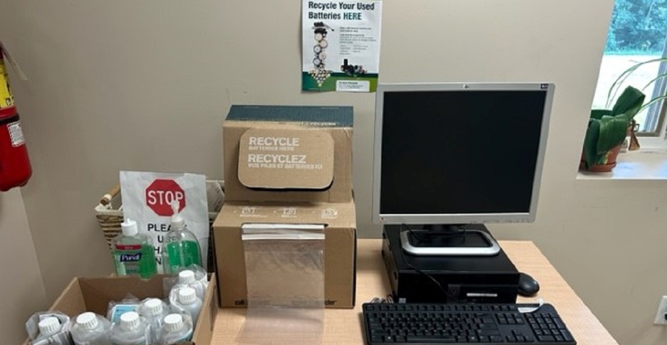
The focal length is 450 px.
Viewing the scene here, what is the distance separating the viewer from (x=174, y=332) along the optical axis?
0.90 meters

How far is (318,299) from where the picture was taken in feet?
3.80

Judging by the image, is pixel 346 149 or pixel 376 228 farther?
pixel 376 228

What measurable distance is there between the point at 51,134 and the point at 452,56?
4.25 ft

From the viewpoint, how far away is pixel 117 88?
141 centimetres

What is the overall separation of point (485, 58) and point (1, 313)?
1.73 m

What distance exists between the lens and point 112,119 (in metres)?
1.45

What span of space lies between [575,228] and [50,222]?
1.82 meters

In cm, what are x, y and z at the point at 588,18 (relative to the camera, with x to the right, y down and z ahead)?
(76, -46, 134)

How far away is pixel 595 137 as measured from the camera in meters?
1.51

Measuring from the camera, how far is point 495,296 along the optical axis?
116cm

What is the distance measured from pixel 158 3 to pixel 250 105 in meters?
0.40

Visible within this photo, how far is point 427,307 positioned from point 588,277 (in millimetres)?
878

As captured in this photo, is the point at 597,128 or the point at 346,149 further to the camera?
the point at 597,128

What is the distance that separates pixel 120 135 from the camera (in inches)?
57.6

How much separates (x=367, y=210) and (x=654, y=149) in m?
1.13

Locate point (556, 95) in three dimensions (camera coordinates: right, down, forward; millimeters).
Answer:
(704, -244, 1429)

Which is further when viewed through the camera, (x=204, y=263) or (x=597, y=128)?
(x=597, y=128)

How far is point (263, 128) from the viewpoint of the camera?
3.80 feet

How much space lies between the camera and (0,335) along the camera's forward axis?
146 centimetres

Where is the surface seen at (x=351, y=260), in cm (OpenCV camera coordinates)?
(5, 22, 112)
